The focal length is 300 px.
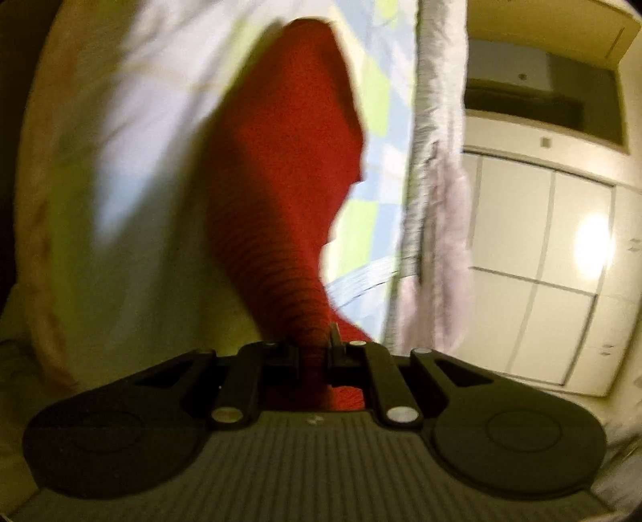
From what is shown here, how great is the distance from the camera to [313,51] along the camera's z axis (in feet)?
0.71

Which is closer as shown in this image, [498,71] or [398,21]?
[398,21]

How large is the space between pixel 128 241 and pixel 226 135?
97mm

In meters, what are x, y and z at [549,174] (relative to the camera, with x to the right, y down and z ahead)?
(1.847, -0.649, 1.760)

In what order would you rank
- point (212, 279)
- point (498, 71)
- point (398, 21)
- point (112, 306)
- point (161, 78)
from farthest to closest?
point (498, 71) > point (398, 21) > point (212, 279) > point (112, 306) > point (161, 78)

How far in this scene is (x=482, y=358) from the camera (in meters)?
2.26

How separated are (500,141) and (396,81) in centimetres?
187.6

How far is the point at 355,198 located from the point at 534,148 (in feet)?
7.24

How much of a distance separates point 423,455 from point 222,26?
25.9cm

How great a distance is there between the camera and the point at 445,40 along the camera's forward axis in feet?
2.19

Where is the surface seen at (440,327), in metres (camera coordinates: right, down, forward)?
(0.428, 0.241, 0.936)

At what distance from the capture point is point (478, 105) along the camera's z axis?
2.23 meters

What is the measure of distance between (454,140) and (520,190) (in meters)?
1.39

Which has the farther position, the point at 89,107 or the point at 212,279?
the point at 212,279

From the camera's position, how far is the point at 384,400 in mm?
66

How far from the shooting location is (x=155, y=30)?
0.418ft

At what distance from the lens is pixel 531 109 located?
2051mm

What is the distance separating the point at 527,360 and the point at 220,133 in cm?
291.7

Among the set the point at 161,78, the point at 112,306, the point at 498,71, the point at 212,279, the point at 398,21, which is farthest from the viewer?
the point at 498,71

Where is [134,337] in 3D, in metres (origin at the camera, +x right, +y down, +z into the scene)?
(-0.136, 0.061, 0.189)

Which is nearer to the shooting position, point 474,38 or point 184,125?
point 184,125

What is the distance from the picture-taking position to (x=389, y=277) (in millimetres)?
881

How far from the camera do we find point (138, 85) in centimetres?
13.5
